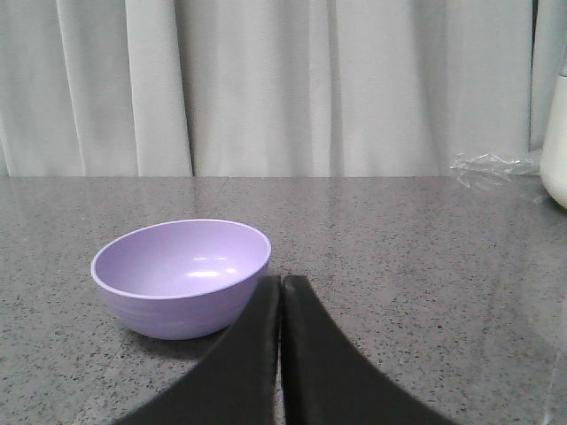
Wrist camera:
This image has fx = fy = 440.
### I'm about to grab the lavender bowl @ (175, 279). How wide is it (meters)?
0.111

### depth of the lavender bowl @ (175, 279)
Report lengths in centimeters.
37.5

